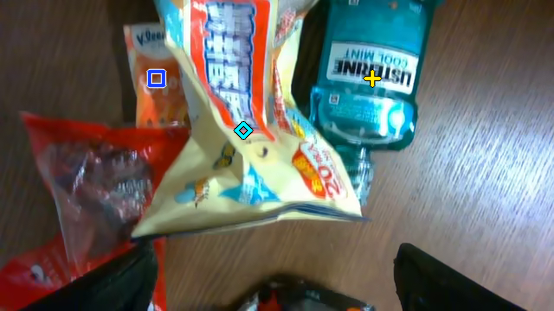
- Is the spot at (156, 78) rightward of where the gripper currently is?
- no
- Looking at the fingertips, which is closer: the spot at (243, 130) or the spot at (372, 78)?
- the spot at (243, 130)
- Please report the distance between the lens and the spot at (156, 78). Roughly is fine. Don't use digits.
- eighteen centimetres
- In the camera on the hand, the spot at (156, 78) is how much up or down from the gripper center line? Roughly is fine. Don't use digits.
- four centimetres up
